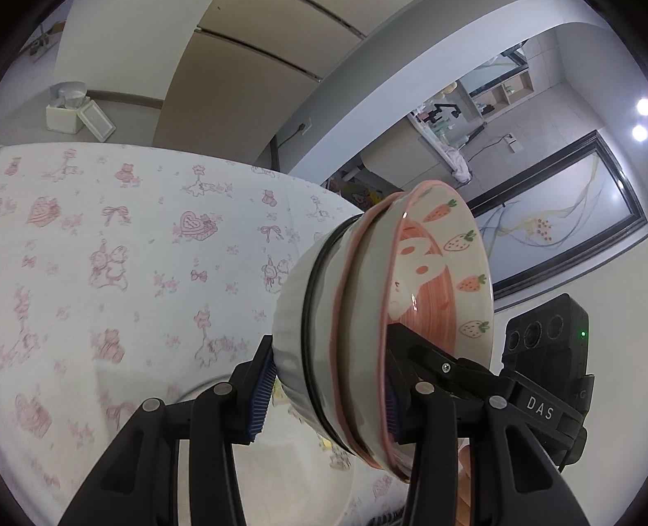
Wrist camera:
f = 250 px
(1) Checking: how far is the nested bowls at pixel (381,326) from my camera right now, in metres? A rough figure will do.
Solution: Somewhere near 0.07 metres.
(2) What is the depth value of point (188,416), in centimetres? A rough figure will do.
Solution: Its depth is about 6 centimetres.
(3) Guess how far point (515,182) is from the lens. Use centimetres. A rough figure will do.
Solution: 143 centimetres from the camera.
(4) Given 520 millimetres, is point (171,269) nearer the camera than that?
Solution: yes
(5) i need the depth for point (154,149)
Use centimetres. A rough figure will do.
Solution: 25 centimetres or so.
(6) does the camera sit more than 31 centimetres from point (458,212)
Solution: no
